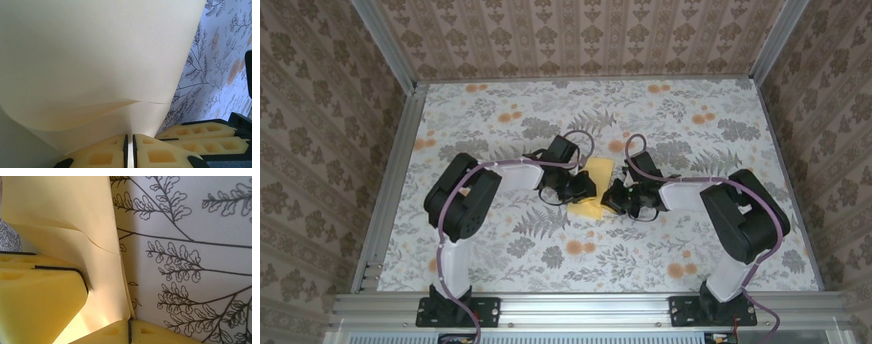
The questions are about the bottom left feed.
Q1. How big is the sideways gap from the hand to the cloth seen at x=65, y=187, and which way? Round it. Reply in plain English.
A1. About 1 inch left, I think.

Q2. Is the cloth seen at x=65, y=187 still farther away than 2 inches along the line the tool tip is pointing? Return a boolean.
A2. False

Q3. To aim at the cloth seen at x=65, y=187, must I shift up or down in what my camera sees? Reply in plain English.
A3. Head up to aim at the cloth seen at x=65, y=187.

